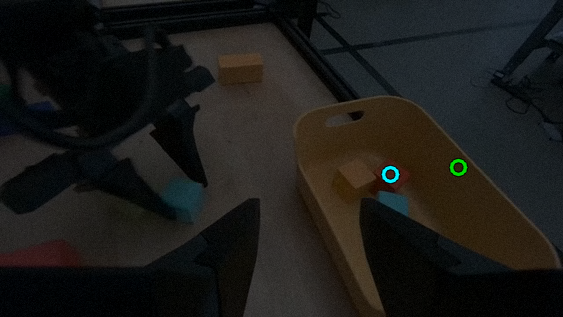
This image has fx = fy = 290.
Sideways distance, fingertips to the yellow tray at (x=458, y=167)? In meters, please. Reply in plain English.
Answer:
The arm's lateral step to align the jaws with the yellow tray at (x=458, y=167) is 0.151 meters to the right.
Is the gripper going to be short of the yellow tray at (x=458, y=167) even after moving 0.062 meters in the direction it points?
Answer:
yes
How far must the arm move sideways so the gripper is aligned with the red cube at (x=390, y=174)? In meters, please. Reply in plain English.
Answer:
In the left-right direction, the red cube at (x=390, y=174) is displaced from the claw by 0.101 meters to the right.
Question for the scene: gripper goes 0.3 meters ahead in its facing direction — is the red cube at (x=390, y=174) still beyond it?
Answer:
no
